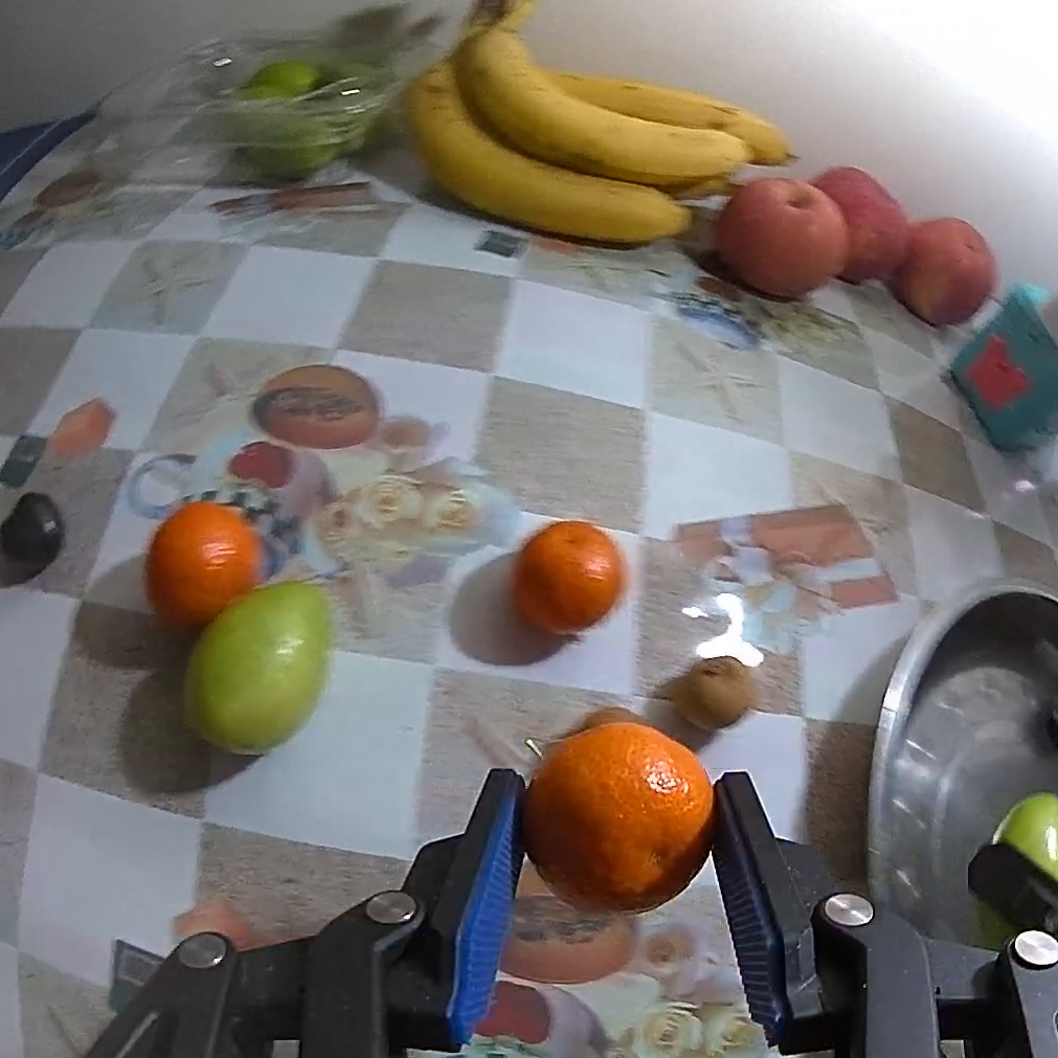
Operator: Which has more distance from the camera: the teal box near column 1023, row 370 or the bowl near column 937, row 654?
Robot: the teal box
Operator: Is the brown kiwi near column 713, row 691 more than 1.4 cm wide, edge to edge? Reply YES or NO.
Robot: YES
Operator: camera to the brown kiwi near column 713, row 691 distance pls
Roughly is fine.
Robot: 20 cm
